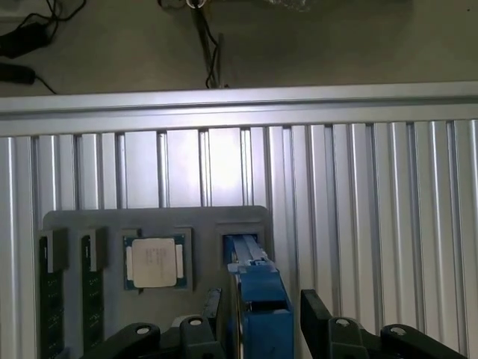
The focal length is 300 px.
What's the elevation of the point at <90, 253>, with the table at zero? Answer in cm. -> 2.8
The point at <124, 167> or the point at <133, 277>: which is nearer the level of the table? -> point at <124, 167>
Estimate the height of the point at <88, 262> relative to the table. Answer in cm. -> 2.8
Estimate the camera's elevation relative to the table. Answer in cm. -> 27.7
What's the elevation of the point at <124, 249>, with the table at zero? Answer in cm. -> 1.6
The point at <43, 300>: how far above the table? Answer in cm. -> 2.8
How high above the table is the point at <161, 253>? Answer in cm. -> 2.1
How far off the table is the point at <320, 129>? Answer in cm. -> 0.0
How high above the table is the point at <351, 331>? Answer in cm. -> 18.5
